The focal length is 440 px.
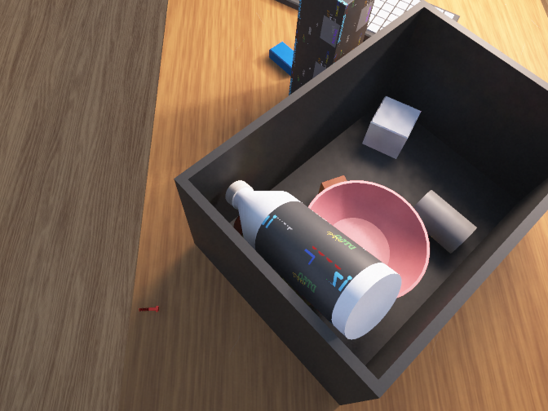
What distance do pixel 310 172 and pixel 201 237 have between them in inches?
7.75

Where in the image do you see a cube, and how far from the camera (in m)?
(391, 127), 0.597 m

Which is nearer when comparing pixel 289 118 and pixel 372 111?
pixel 289 118

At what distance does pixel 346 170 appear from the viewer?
62.7 cm

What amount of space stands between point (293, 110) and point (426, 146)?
10.46 inches

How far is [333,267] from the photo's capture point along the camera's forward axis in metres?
0.367

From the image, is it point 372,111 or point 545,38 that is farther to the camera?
point 545,38

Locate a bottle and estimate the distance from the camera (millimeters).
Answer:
(316, 258), 378 millimeters

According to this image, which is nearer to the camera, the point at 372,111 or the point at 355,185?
the point at 355,185

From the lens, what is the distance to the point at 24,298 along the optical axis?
1.278 m

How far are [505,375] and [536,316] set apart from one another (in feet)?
0.289

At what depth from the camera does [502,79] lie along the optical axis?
1.706ft

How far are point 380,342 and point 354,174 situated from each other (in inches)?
9.06

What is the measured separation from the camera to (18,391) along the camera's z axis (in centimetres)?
117.0

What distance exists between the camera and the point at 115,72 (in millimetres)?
1666

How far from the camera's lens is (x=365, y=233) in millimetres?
523

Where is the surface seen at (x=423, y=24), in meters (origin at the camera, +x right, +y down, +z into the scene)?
(0.187, -0.226, 0.554)

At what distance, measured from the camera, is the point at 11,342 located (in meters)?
1.224

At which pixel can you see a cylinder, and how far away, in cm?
(444, 222), 55.1 cm

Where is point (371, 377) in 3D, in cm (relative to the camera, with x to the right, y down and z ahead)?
(7.7, 13.5, 34.9)

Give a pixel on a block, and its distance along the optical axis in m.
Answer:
(282, 56), 0.695 m
